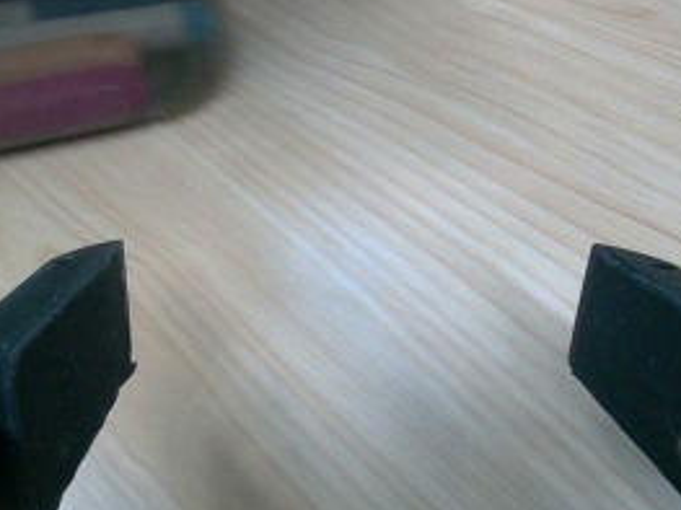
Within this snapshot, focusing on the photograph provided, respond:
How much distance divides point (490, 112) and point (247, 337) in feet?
0.361

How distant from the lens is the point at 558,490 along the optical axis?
119mm

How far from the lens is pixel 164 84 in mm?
183

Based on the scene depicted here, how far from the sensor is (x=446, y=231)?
15.8 centimetres

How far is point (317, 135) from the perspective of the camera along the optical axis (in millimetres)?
179

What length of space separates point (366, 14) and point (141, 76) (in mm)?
94

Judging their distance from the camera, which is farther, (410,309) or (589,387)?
(410,309)

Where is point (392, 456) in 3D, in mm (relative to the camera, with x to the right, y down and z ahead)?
(11, 43, 122)

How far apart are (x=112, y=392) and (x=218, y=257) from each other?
72mm

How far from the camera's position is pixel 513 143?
17.9cm

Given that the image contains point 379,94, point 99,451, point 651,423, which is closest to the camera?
point 651,423

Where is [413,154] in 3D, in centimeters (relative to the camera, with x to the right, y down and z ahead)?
(2.2, -3.1, 17.5)

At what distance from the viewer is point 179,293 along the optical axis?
14.3 centimetres

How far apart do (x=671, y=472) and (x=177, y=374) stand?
0.320 feet

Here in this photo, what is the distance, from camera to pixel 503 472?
12.1 cm

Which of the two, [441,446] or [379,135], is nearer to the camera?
[441,446]

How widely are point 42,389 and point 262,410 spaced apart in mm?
68

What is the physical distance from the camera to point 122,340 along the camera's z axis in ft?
0.280

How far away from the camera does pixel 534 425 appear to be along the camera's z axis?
127mm

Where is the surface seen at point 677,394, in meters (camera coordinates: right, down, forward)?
(0.043, 0.018, 0.075)

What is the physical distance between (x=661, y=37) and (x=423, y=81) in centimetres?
9.3

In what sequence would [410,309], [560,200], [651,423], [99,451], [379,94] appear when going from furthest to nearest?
[379,94], [560,200], [410,309], [99,451], [651,423]

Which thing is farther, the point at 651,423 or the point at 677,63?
the point at 677,63
